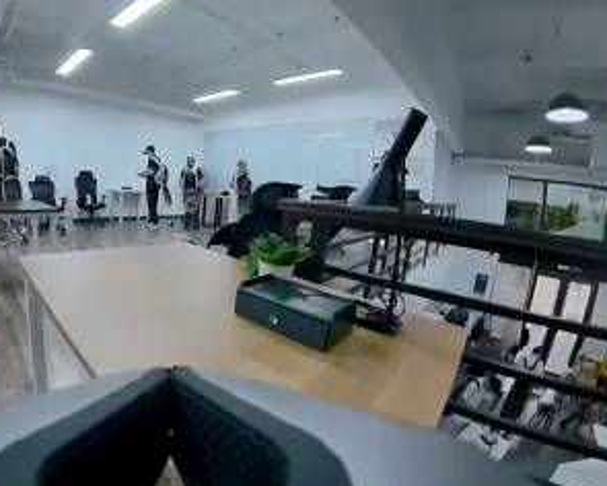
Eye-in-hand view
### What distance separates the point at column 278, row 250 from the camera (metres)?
Somewhere near 0.92 m.

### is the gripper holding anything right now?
no, it doesn't seem to be

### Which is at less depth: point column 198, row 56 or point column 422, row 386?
Point column 422, row 386 is nearer.

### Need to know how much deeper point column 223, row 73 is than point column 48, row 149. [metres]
1.62 m behind.

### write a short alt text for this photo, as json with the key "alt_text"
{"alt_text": "a light wooden desk beside a black railing in a bright open office, with people standing in the background"}

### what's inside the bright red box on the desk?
the box on the desk is dark green, not red, and it's closed so you can't see inside.

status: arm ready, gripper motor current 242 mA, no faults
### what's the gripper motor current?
242 mA

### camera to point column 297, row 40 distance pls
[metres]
It's about 4.96 m away.

